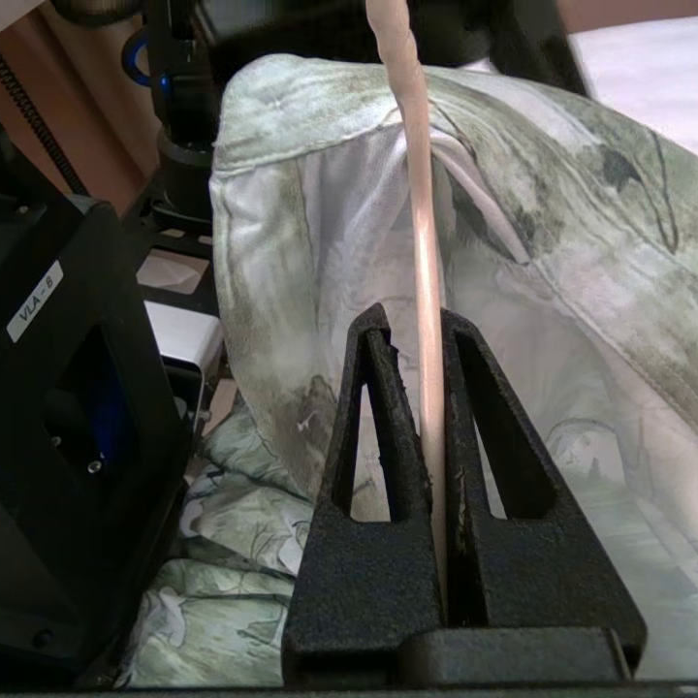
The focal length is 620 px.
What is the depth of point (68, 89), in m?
1.195
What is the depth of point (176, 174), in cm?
57.1
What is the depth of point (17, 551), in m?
0.301
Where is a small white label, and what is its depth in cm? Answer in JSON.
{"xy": [44, 289], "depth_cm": 26.2}
